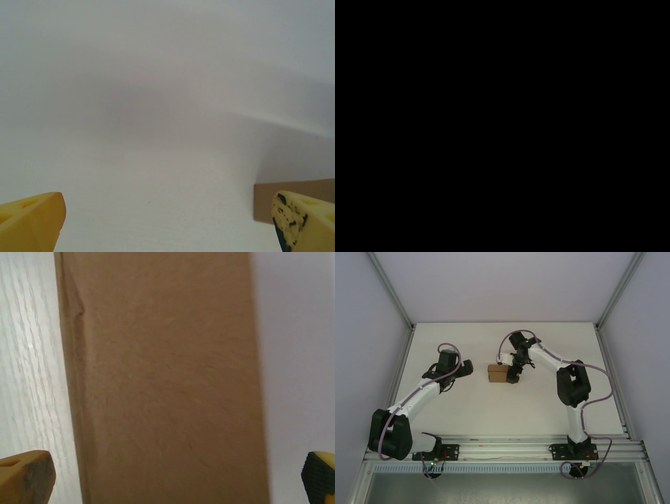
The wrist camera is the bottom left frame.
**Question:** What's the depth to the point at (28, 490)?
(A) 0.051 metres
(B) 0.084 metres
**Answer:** B

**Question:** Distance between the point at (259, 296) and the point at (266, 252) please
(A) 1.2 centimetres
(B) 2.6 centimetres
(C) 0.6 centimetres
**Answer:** B

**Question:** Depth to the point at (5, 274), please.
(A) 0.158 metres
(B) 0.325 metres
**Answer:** A

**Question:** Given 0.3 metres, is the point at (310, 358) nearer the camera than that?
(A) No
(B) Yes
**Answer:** B

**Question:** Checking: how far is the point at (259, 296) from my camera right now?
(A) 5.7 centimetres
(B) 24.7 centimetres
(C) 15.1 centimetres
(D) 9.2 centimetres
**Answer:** C

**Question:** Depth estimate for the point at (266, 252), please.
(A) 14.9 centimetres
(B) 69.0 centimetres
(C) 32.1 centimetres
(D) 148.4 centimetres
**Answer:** A

